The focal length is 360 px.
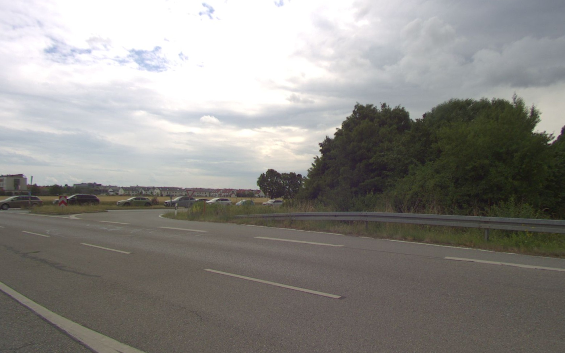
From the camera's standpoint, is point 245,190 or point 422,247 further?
point 245,190

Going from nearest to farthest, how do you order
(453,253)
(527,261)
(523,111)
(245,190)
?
1. (527,261)
2. (453,253)
3. (523,111)
4. (245,190)

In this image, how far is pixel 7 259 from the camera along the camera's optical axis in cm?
860

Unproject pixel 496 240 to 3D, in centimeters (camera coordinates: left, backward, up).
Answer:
(-563, -933, -163)

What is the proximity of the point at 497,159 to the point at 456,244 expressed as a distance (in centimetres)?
790

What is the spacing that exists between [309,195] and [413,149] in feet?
34.4

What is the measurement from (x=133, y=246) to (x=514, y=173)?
14.4 metres

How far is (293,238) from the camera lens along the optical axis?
11520 mm

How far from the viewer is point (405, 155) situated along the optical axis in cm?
2048

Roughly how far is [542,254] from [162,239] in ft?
34.3

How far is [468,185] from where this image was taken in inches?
609

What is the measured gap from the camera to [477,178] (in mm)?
15893

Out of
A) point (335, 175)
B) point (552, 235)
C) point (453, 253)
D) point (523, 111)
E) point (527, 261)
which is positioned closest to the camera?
point (527, 261)

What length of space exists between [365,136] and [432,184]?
483 inches

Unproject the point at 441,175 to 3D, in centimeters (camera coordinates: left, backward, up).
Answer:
(-712, -1602, 2)

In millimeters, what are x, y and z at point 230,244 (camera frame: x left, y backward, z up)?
(1468, -10319, -1889)

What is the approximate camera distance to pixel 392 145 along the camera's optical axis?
2488 cm

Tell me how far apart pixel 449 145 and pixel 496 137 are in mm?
1872

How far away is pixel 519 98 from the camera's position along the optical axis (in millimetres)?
17517

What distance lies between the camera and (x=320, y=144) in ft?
105

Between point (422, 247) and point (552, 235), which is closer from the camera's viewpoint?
point (422, 247)

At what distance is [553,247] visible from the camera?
332 inches

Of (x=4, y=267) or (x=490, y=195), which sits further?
(x=490, y=195)
